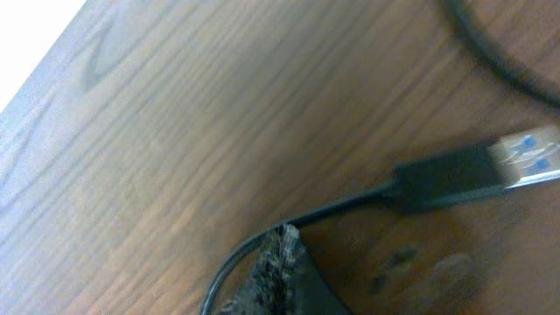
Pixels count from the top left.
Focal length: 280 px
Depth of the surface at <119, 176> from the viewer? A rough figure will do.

About 6 inches from the camera.

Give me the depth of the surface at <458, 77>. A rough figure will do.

Close to 4 inches.

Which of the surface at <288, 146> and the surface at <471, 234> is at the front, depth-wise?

The surface at <471, 234>.

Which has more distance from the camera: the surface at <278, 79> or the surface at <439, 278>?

I think the surface at <278, 79>.

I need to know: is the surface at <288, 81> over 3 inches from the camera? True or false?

true

